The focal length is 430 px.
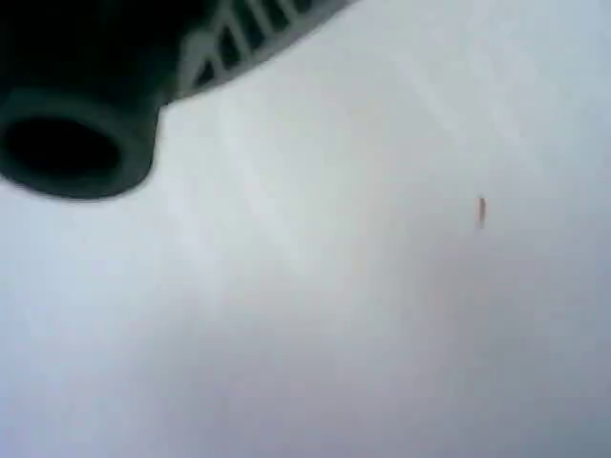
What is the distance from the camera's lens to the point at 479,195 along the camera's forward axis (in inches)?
7.41

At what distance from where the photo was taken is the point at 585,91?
0.547 ft

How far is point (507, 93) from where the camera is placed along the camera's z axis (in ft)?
0.559

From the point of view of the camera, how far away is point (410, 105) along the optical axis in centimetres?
17.6

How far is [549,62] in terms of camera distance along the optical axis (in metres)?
0.164

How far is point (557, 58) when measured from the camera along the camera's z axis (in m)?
0.163

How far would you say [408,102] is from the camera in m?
0.176

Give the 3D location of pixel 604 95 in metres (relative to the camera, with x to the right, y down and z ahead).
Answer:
(0.117, -0.049, 0.166)

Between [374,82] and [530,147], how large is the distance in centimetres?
6.9

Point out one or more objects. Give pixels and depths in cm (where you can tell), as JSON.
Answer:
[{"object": "small brown fleck", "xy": [481, 213], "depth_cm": 19.1}, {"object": "black sleeve", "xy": [72, 143]}]

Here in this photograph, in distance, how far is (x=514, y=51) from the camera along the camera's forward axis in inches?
6.44

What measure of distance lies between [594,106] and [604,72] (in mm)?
13

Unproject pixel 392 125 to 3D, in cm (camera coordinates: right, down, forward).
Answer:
(3.9, -4.0, 18.1)
